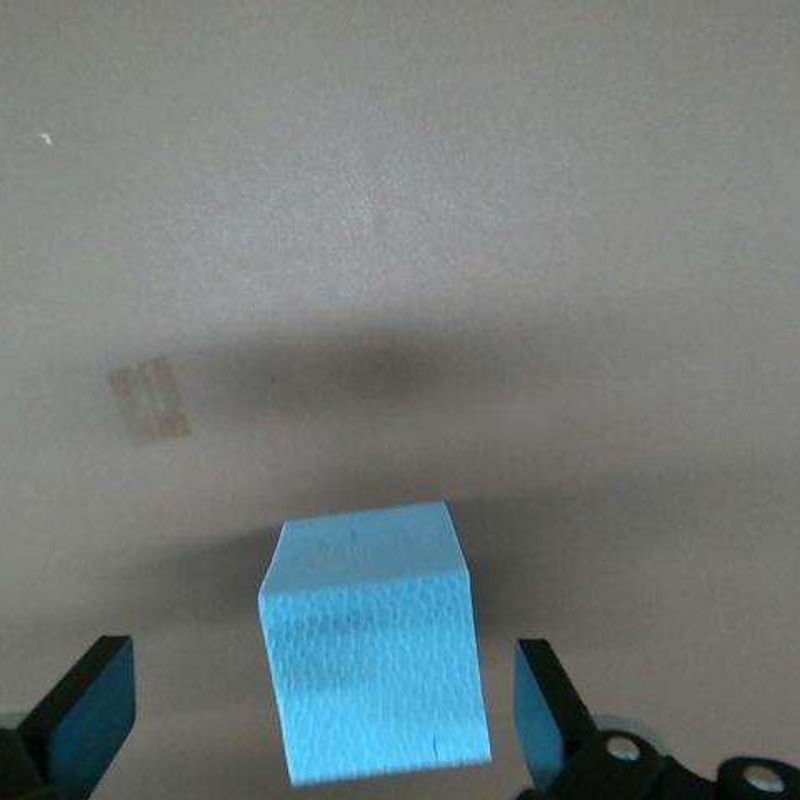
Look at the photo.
the blue block seen at (364, 599) offset from the fingertips along pointing direction:
2.1 cm
sideways and up-down gripper shift to the blue block seen at (364, 599):
1.0 cm to the right and 0.6 cm up
